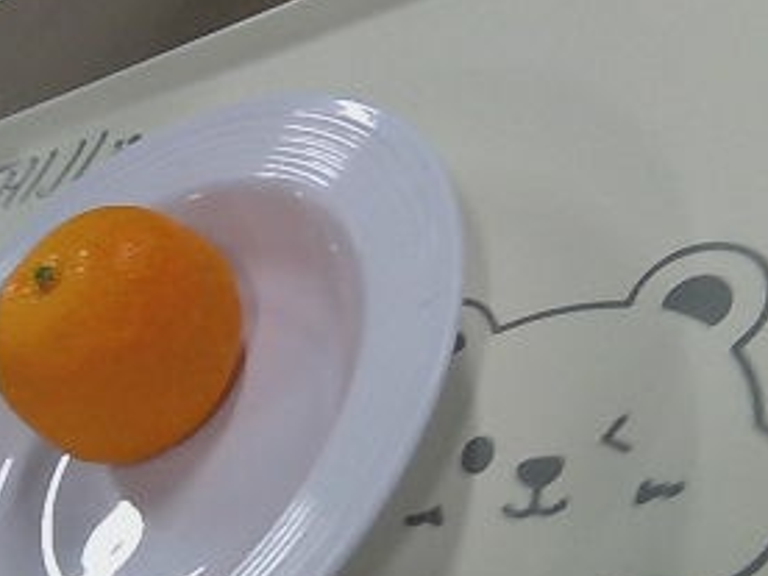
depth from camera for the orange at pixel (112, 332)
around 35.4 cm

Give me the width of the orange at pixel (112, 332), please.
around 7.4 cm

